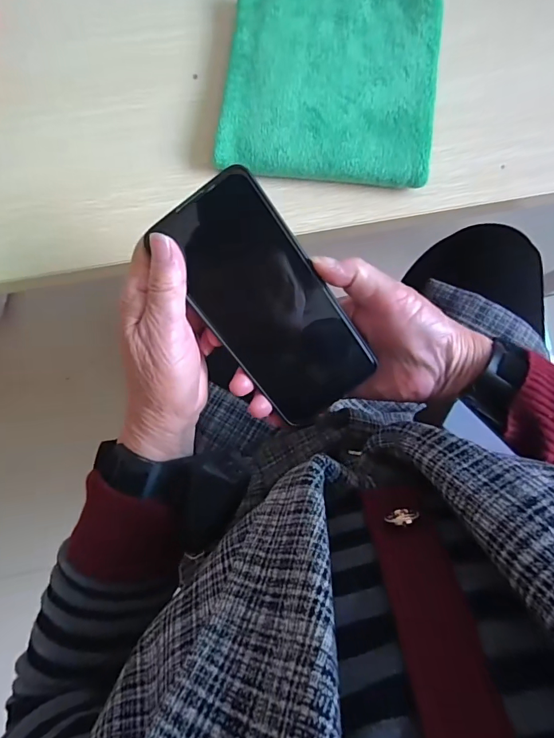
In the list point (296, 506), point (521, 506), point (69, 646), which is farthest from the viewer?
point (69, 646)

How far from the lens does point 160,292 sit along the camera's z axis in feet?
0.754

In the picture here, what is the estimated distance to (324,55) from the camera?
0.338 m

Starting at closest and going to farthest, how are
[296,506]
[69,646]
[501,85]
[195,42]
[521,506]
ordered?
1. [521,506]
2. [296,506]
3. [69,646]
4. [195,42]
5. [501,85]

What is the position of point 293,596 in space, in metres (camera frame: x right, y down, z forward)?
(0.006, 0.086, 0.167)

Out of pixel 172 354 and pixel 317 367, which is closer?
pixel 172 354

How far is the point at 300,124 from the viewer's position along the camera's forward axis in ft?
1.077

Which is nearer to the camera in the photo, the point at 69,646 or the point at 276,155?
the point at 69,646

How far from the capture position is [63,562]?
0.891ft

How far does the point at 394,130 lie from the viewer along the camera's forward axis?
0.331 meters

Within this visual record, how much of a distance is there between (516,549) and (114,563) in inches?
9.03

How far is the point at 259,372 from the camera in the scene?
478 millimetres

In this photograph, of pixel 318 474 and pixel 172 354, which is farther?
pixel 172 354

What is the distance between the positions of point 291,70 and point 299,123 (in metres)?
0.048

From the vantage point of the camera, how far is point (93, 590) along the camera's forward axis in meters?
0.268

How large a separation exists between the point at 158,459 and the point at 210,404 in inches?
7.46

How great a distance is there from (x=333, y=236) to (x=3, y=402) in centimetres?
105.3

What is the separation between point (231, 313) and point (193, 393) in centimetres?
22.2

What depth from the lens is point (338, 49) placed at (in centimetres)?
34.0

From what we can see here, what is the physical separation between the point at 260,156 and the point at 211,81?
0.093m

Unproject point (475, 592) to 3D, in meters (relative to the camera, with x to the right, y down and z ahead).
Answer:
(0.078, 0.088, 0.176)

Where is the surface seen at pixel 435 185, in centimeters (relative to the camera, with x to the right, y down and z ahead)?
(13.3, -15.6, 35.9)

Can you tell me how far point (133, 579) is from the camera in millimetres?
274
